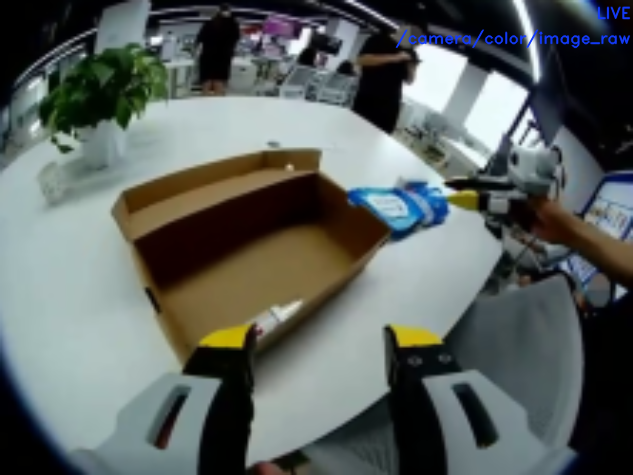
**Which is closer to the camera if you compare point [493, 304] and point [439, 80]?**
point [493, 304]

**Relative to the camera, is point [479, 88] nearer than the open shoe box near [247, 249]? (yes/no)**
no

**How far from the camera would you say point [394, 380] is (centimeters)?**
~7.1 centimeters

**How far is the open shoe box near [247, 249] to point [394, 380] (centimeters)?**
~27.9 centimeters

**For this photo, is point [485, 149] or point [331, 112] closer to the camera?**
point [331, 112]

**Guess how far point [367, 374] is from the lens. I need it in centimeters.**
~23.4 centimeters

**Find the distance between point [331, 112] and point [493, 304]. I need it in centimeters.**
~108.0 centimeters

